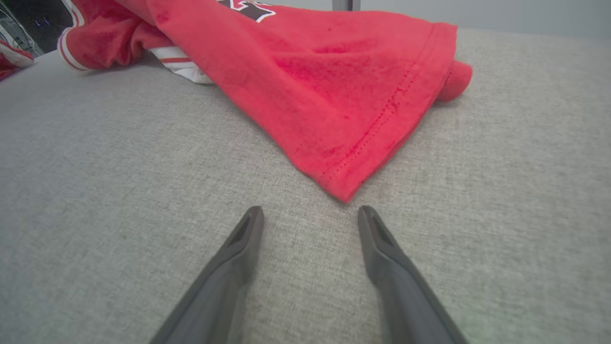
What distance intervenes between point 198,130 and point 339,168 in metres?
0.09

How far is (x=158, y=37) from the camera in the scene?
19.0cm

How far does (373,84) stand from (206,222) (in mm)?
108

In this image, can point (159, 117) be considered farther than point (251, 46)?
Yes

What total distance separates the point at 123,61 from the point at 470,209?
0.30 meters

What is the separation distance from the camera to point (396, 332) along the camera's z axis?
65 millimetres

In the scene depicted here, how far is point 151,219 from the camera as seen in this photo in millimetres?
109

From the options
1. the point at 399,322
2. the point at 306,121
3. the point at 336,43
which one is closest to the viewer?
the point at 399,322

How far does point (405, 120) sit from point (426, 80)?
2.5 cm

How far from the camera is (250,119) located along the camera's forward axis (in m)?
0.15

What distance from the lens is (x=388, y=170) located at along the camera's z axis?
11.0 centimetres

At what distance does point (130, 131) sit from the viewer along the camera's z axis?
0.506ft

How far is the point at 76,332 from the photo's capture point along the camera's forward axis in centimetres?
8.3

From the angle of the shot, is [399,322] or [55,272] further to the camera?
[55,272]

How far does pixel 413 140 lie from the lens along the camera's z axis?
0.12m

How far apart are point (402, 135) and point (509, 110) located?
72mm

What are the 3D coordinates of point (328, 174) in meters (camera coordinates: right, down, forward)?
(0.010, -0.008, 0.106)

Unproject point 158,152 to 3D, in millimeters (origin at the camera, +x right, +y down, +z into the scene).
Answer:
(-86, -23, 137)

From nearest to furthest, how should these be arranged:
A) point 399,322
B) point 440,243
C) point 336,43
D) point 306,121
1. point 399,322
2. point 440,243
3. point 306,121
4. point 336,43

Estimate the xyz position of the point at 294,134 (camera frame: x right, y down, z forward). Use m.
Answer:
(-0.006, -0.030, 0.125)

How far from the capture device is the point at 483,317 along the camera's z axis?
0.07 m

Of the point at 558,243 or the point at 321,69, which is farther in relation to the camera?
the point at 321,69

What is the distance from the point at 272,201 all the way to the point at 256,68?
0.08 meters
